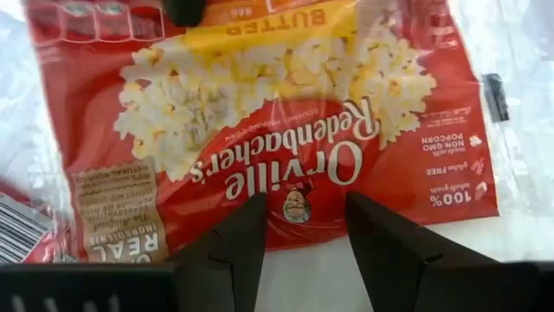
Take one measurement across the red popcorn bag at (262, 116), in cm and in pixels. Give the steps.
True size ≈ 17.1 cm
Edges: (56, 137), (478, 95)
Apparent size = √((478 − 56)² + (137 − 95)²) = 424 px
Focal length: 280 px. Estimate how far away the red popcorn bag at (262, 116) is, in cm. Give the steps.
Distance = focal length × true size ÷ apparent size = 280 × 17.1 ÷ 424 = 11.3 cm
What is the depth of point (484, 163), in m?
0.121
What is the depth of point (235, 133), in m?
0.110
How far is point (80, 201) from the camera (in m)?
0.104
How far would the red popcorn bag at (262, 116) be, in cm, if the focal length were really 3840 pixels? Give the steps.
Distance = focal length × true size ÷ apparent size = 3840 × 17.1 ÷ 424 = 154.9 cm
